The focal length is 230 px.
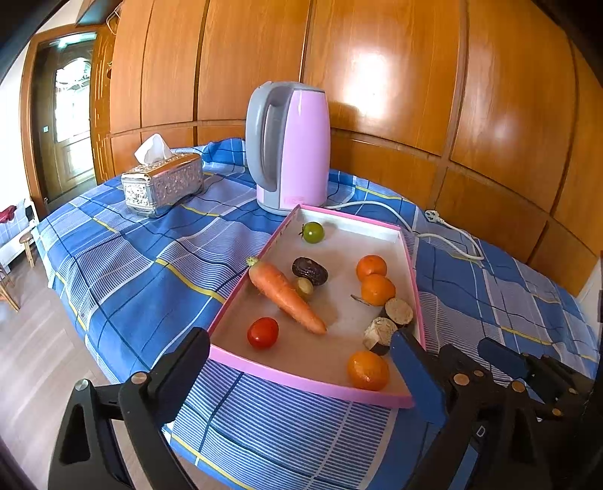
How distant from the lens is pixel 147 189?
34.9cm

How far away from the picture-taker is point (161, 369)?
6.9 cm

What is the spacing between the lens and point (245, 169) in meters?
0.607

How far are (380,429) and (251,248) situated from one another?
0.895 ft

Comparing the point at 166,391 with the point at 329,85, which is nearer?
the point at 166,391

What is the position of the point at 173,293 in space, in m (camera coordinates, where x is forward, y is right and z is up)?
(0.234, -0.142, -0.035)

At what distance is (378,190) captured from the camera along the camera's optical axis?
51.9 centimetres

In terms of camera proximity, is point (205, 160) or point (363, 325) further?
point (205, 160)

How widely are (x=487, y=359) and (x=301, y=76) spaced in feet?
2.122

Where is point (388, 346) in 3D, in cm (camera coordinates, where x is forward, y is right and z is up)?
(18.5, 7.9, -7.4)

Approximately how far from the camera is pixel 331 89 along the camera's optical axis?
0.438 metres

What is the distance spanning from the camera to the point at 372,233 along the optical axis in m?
0.374

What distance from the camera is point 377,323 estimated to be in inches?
7.88

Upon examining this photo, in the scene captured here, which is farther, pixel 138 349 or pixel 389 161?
pixel 389 161

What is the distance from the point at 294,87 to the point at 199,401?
0.414 meters

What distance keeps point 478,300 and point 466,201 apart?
11.74 inches

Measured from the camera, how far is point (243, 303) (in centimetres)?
22.4
